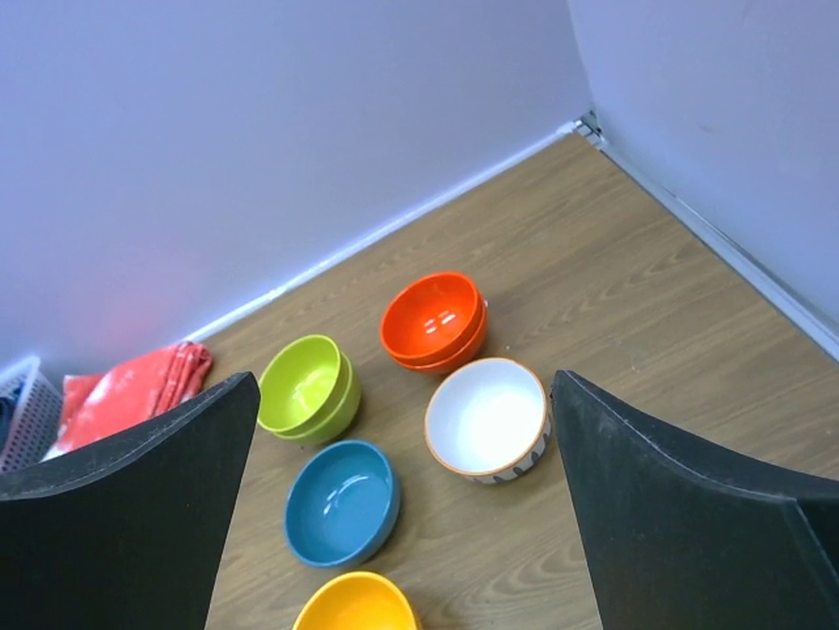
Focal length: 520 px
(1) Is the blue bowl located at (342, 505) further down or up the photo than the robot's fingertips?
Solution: down
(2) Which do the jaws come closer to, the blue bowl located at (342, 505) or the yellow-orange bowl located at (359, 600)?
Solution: yellow-orange bowl
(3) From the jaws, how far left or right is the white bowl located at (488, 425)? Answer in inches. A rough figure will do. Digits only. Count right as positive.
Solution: 3
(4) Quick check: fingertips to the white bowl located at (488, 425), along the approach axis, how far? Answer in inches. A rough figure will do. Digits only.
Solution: 6
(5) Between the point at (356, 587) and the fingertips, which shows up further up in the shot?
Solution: the fingertips
